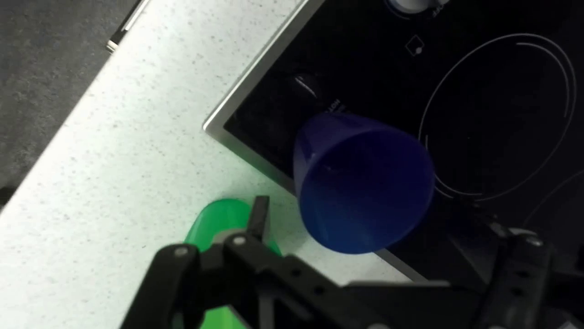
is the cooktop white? No, the cooktop is black.
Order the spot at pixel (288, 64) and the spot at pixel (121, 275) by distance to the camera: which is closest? the spot at pixel (288, 64)
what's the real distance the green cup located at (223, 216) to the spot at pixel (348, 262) 13.9 cm
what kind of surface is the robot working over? Speckled white countertop with a black cooktop
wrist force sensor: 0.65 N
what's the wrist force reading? 0.65 N
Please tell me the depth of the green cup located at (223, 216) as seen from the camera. 22.9 cm
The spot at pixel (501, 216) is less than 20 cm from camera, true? no
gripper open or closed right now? The gripper is open, with its jaws spread apart.
